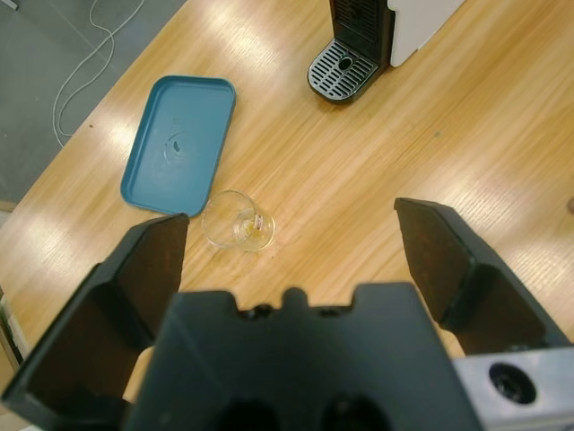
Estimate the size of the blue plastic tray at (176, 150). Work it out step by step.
Physical size ≈ 23.8 cm
Edge pixels: (158, 210), (198, 77)
Apparent size = √((198 - 158)² + (210 - 77)²) = 139 px
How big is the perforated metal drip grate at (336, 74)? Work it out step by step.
Physical size ≈ 7.1 cm
Edge pixels: (322, 94), (354, 53)
Apparent size = √((354 - 322)² + (94 - 53)²) = 52 px
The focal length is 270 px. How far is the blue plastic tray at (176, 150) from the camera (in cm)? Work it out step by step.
Depth = focal length × physical size / apparent size = 270 × 23.8 / 139 = 46.2 cm
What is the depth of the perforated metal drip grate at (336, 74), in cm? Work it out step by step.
Depth = focal length × physical size / apparent size = 270 × 7.1 / 52 = 36.9 cm
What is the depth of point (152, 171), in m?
0.46
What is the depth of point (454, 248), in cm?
8.0
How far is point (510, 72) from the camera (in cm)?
33.8
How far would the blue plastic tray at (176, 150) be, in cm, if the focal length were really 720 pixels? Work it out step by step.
Depth = focal length × physical size / apparent size = 720 × 23.8 / 139 = 123.3 cm
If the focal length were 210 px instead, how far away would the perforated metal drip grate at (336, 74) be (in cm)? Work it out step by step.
Depth = focal length × physical size / apparent size = 210 × 7.1 / 52 = 28.7 cm
